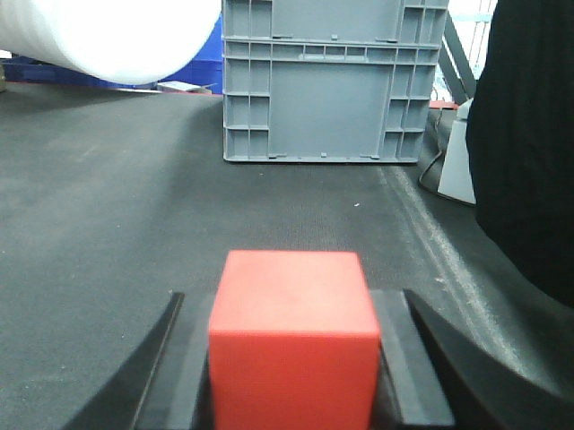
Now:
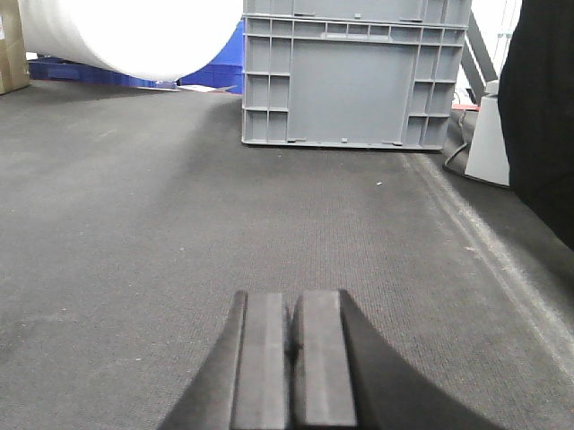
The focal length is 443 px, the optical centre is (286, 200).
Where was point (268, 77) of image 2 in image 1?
[248, 97]
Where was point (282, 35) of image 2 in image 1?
[261, 57]
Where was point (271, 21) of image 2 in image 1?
[249, 44]
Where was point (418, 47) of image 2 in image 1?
[393, 66]
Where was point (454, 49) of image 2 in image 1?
[428, 68]
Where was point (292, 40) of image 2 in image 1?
[271, 62]
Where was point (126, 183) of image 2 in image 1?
[112, 213]
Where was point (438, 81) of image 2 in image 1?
[413, 98]
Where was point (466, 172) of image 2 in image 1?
[439, 190]
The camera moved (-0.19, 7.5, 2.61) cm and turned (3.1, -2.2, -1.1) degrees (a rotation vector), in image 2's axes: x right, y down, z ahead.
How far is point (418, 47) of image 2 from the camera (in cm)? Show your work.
Match in image 1: (393, 66)
Lens distortion: small
Without the rotation = (393, 66) rotated by (-3.1, 2.2, 1.1) degrees = (412, 93)
Parallax in y = 93 - 47 = 46 px
Pixels from centre = 93 - 200 = -107 px
Depth = (focal length · move down - pixels from centre · move ahead) / parallax = (443 · 7.5 - (-107) · 2.61) / 46 = (3322.5 - (-279.27)) / 46 = 3601.77 / 46 = 78.3 cm
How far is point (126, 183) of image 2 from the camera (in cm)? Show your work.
Match in image 1: (112, 213)
Lens distortion: small
Without the rotation = (112, 213) rotated by (-3.1, 2.2, 1.1) degrees = (130, 234)
Parallax in y = 234 - 183 = 51 px
Pixels from centre = 234 - 200 = 34 px
Depth = (focal length · move down - pixels from centre · move ahead) / parallax = (443 · 7.5 - 34 · 2.61) / 51 = (3322.5 - 88.74) / 51 = 3233.76 / 51 = 63.4 cm
